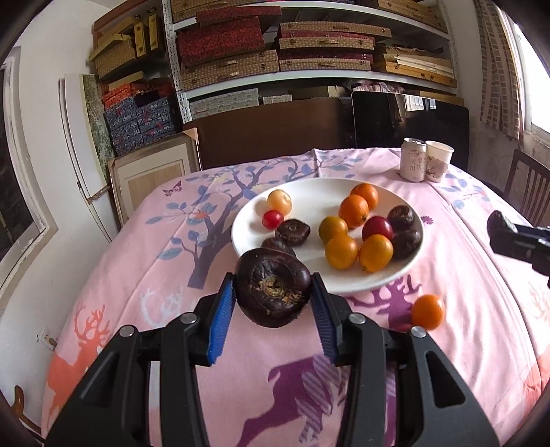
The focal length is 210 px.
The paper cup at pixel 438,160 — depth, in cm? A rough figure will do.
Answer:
Around 34 cm
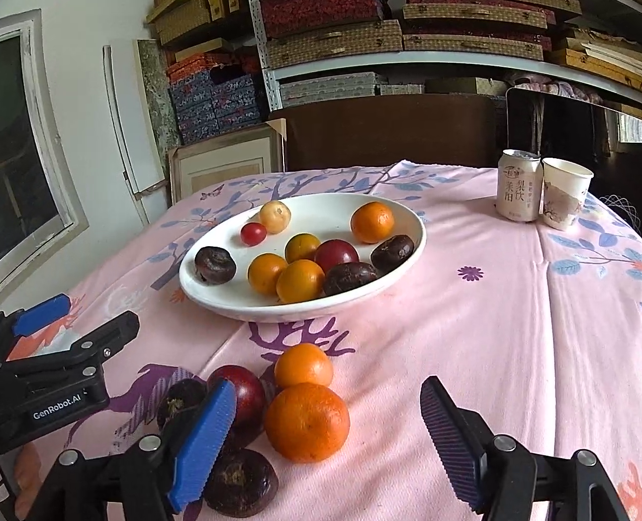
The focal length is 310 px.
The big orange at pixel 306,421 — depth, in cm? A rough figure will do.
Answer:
Around 14 cm
